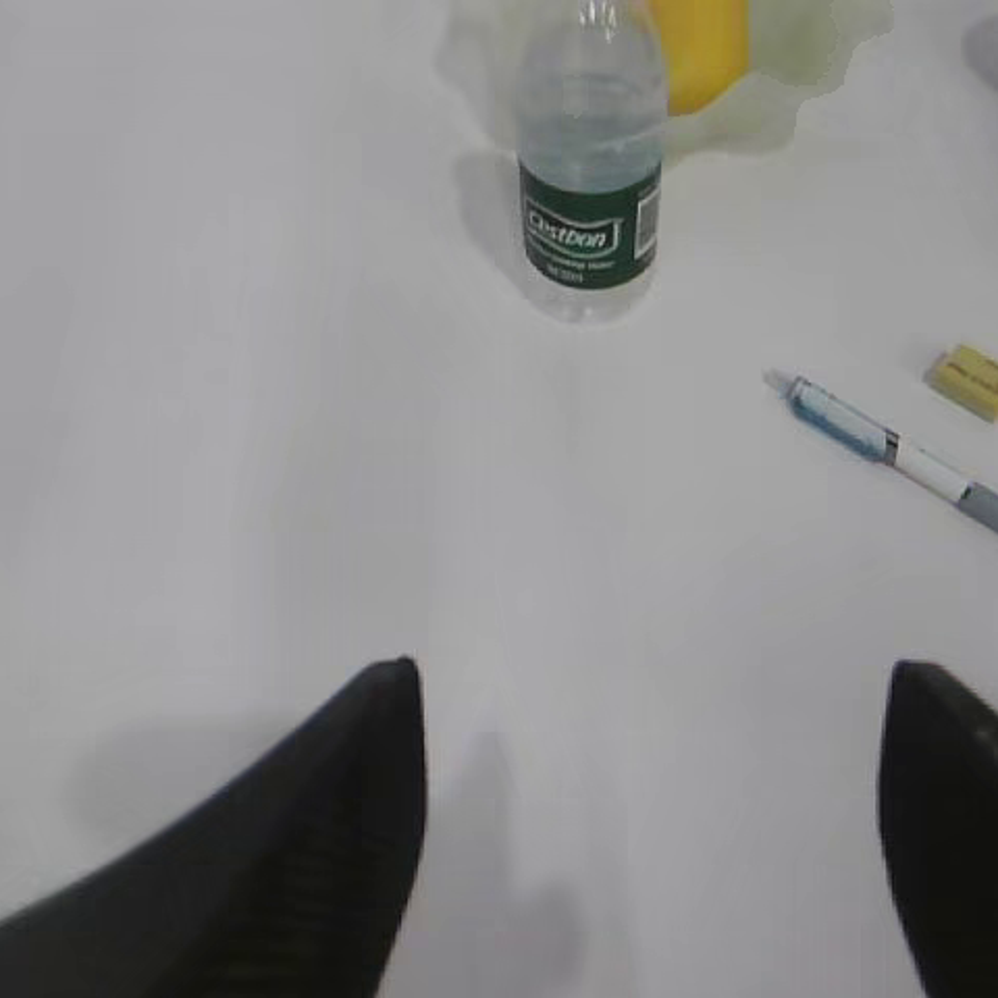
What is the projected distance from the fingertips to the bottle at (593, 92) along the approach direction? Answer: Close to 28.9 cm.
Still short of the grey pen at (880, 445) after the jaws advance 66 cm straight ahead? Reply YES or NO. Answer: NO
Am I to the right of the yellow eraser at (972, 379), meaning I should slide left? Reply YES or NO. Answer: NO
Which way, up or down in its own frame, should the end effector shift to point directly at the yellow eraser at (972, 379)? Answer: Go down.
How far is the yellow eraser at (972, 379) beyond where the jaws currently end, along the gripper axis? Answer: 31.5 cm forward.
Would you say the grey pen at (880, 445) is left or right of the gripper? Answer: Right.
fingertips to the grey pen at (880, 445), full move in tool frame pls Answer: The gripper should go 9.8 cm right, 7.1 cm down and 29.0 cm forward.
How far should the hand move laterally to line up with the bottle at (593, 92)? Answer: Maybe 1.7 cm left.
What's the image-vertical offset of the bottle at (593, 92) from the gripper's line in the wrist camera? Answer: Nudge it 6.4 cm up.
